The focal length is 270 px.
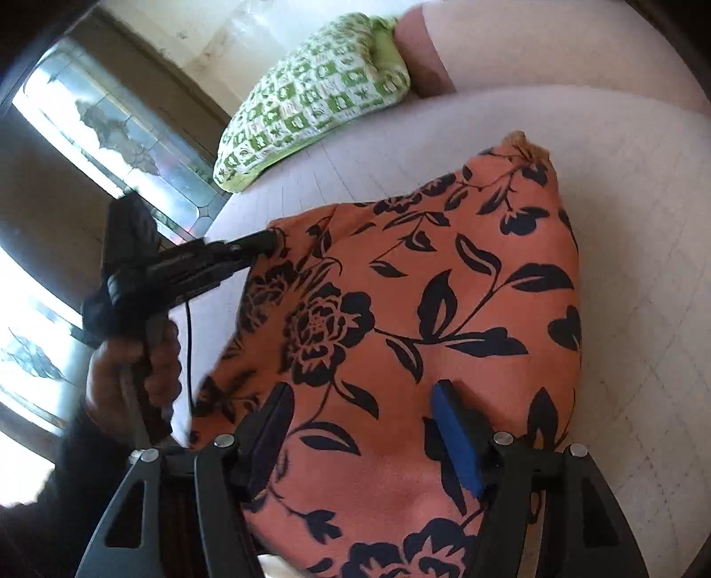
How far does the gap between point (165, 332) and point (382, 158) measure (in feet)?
1.09

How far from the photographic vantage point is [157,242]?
15.6 cm

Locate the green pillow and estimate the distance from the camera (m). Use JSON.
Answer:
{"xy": [311, 102], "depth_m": 0.378}

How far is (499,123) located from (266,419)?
382mm

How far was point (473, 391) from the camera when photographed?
0.343 ft

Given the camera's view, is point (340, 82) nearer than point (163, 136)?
Yes

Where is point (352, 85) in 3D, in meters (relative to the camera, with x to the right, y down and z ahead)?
(-0.012, -0.376, 0.342)

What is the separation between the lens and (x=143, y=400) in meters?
0.12

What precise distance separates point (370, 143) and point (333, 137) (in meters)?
0.13

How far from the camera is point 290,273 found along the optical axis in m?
0.20

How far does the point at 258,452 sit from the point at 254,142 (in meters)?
0.58

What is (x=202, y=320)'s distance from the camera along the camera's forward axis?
39.9 cm

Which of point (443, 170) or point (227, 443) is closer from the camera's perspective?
point (227, 443)

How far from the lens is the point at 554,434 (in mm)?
81

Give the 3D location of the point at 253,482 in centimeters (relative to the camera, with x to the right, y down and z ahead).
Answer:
(-3.2, 5.1, 6.6)

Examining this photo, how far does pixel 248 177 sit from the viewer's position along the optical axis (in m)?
0.52

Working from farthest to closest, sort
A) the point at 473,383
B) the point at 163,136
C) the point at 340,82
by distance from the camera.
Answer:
the point at 163,136 > the point at 340,82 > the point at 473,383

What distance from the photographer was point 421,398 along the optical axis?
0.12 metres
